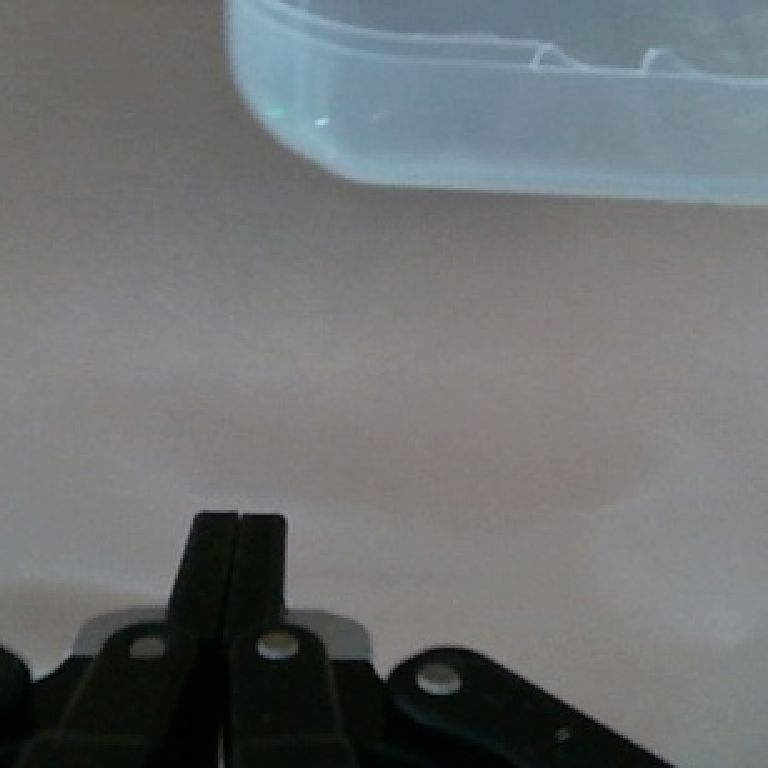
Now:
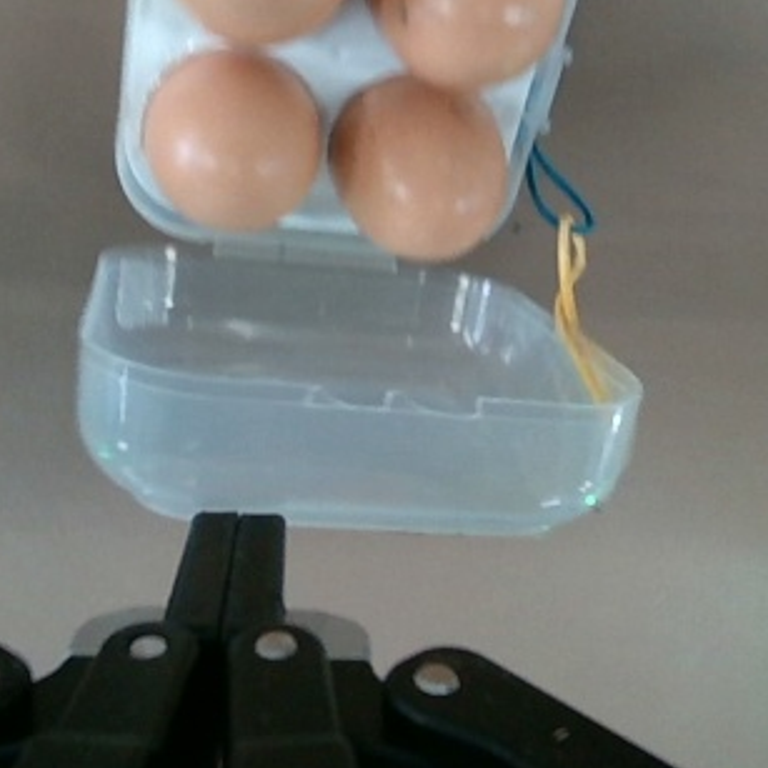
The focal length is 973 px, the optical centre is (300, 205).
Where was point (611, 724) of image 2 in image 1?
out of view
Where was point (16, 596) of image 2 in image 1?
[174, 299]
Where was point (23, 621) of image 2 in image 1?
[184, 328]
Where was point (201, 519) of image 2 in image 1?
on the gripper
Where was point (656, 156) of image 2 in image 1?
out of view
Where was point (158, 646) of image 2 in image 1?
on the gripper
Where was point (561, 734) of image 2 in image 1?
on the gripper
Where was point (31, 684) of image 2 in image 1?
on the gripper
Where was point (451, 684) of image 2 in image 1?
on the gripper
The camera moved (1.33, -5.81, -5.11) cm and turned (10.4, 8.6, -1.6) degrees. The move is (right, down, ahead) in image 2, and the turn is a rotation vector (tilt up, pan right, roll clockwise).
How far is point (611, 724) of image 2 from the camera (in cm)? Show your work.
In image 1: out of view, so can't triangulate
Estimated depth ≈ 43.9 cm
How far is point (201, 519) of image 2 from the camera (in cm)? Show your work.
In image 1: it moves with the camera, so can't triangulate
Estimated depth ≈ 16.0 cm
